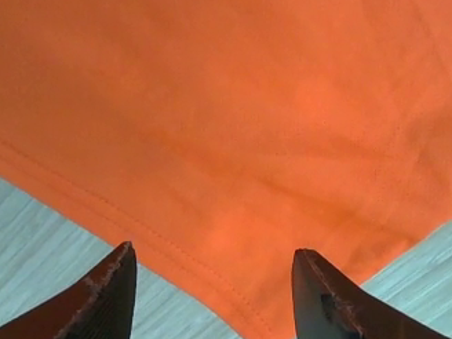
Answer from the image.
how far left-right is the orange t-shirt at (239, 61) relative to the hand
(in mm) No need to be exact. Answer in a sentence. To be in line with the orange t-shirt at (239, 61), the fingertips should slide 7 millimeters to the right.
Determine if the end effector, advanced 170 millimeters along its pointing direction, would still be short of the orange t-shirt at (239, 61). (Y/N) N.
